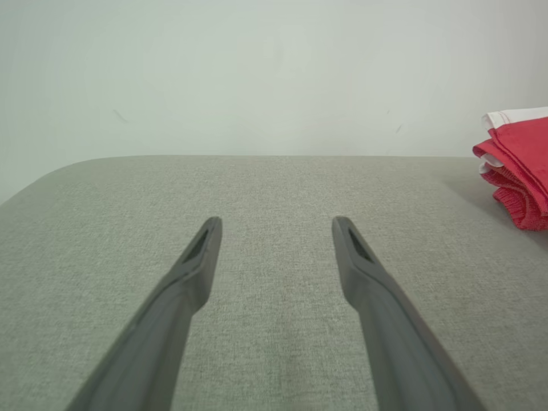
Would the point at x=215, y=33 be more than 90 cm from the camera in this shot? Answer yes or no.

No.

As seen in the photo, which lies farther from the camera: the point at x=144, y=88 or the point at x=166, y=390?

point at x=144, y=88

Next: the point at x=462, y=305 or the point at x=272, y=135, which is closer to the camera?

point at x=462, y=305

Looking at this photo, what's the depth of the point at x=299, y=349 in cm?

15.9

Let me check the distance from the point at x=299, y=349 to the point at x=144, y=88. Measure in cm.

49.4

